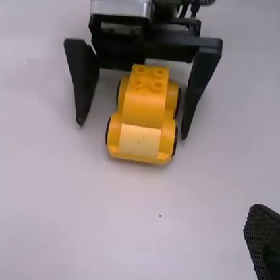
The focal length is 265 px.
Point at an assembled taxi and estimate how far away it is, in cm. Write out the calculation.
Pixel: (144, 113)
Edges: (138, 161), (150, 65)
Span in the image = √((150 - 138)² + (161 - 65)²) = 97 px
Actual span ≈ 8.3 cm
Distance = focal length × actual span / span in the image = 265 × 8.3 / 97 = 22.7 cm
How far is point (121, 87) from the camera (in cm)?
23.9
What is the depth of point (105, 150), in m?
0.24
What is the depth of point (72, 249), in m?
0.19
